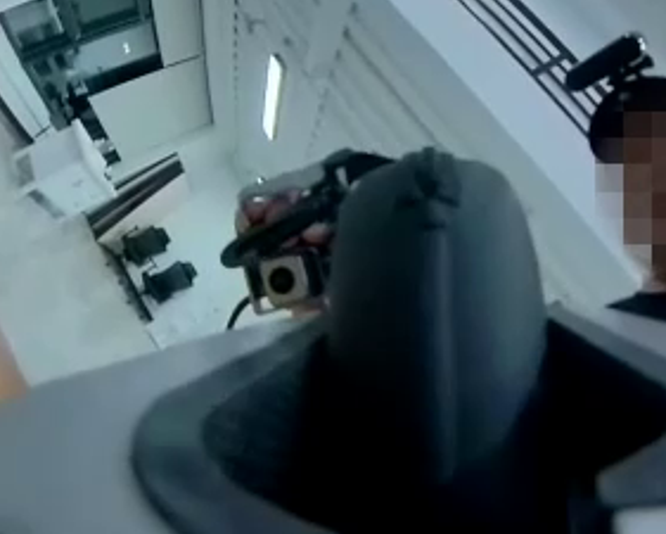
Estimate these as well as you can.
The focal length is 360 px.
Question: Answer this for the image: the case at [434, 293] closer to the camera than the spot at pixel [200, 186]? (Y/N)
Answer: Y.

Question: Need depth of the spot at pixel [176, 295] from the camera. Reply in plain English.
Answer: The depth is 4.99 meters.

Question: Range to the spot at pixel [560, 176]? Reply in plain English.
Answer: 1.39 meters, roughly.

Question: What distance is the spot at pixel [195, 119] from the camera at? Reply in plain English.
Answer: Estimated at 4.76 meters.

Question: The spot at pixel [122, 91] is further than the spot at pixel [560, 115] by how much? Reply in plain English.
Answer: Looks like 2.19 meters.

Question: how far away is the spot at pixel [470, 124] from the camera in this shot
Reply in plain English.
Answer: 1.56 meters, roughly.

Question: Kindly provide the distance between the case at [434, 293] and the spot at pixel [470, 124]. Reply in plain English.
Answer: Roughly 1.74 meters in a straight line.

